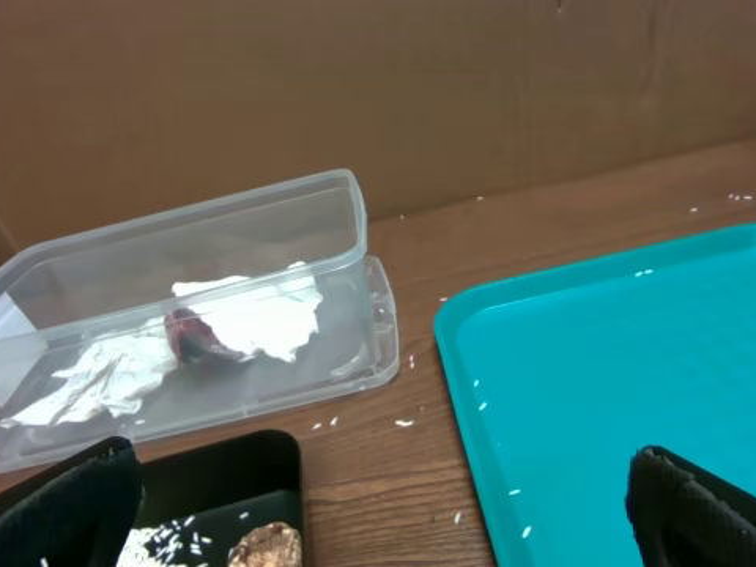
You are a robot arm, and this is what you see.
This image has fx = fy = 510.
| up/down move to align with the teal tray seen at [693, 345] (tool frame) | 11 cm down |
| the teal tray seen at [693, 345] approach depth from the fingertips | 21 cm |
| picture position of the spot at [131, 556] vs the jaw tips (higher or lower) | Lower |
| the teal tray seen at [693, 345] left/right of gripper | Right |
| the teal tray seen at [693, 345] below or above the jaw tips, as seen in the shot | Above |
